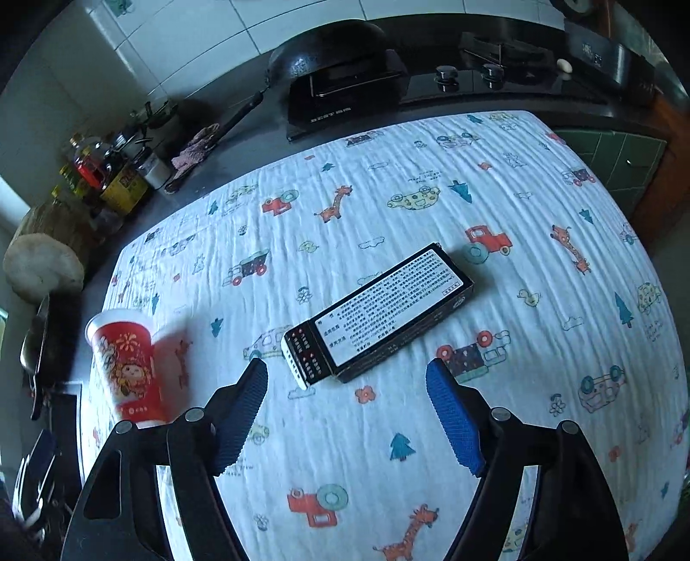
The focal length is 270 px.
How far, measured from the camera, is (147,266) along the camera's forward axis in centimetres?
33.0

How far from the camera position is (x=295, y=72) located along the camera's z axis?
392 millimetres

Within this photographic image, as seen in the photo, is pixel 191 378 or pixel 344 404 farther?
pixel 191 378

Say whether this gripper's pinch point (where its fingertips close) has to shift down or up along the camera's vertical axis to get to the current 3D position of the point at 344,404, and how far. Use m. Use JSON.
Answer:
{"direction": "down", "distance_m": 0.038}

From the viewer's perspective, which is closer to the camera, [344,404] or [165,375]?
[344,404]

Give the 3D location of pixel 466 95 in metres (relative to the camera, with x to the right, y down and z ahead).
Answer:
(0.208, -0.337, 0.322)

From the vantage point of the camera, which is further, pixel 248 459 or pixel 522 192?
pixel 522 192

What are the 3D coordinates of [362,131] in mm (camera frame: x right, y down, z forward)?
(27, -229, 325)

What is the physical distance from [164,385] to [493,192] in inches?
14.91

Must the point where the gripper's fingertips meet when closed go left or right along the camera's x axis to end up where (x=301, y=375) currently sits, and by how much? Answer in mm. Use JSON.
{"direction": "left", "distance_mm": 29}

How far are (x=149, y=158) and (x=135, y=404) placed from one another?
572 millimetres

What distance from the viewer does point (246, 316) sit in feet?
0.739

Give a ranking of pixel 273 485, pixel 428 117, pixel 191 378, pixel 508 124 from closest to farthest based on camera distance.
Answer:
pixel 273 485
pixel 191 378
pixel 508 124
pixel 428 117

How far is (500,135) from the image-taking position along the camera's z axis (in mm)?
237

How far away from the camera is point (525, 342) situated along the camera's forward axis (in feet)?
0.485

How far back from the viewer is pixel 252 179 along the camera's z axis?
325 mm

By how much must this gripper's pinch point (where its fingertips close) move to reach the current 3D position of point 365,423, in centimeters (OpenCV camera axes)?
(1.3, 4.8, 2.9)

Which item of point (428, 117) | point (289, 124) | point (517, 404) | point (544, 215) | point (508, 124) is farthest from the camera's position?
point (289, 124)

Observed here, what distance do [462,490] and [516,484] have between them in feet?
0.368

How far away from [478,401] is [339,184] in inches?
9.65

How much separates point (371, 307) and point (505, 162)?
21.6cm

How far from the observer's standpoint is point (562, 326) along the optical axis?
142 millimetres

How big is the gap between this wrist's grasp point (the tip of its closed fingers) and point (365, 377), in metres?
0.049

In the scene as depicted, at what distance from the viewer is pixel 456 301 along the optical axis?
162 mm

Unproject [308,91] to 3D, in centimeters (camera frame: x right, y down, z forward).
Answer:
(-7.9, -45.5, 46.5)

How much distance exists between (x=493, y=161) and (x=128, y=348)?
0.417 metres

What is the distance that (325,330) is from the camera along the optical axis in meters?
0.176
